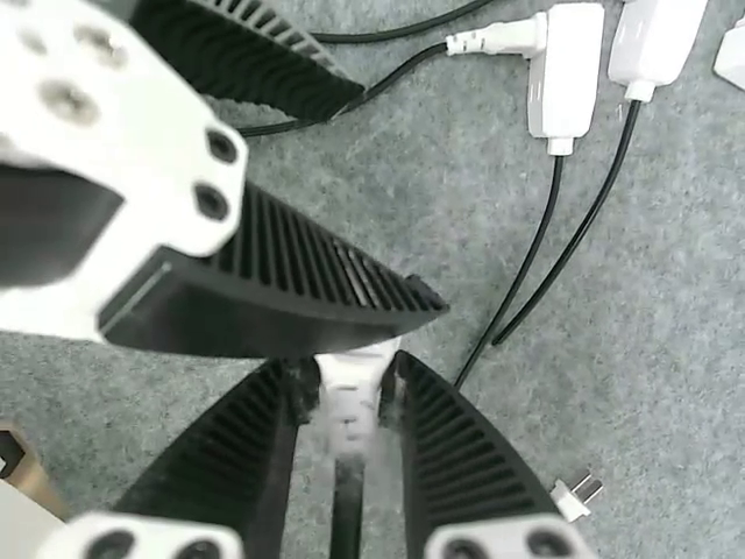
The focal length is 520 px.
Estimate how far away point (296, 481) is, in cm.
25.6
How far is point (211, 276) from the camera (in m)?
0.06
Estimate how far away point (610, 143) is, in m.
0.24
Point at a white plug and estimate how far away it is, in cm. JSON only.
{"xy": [658, 29], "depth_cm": 21.3}
